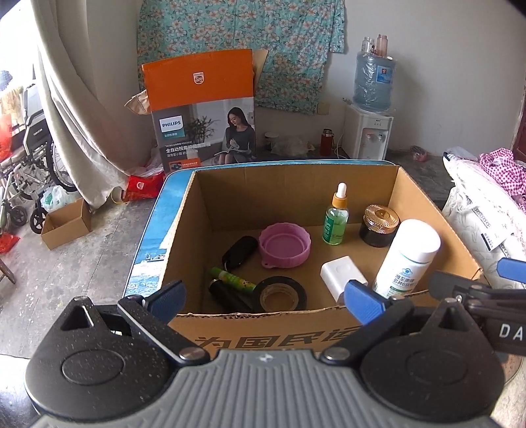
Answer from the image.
the black case near [239, 252] width across - 3.2 cm
the orange carton near [204, 109] depth - 92.1 cm
the orange carton near [204, 109] distance from the black case near [239, 252] - 80.1 cm
the green tube near [231, 278]–the gold-lidded jar near [378, 226] distance - 22.3 cm
the gold-lidded jar near [378, 226] camera distance - 33.6 cm
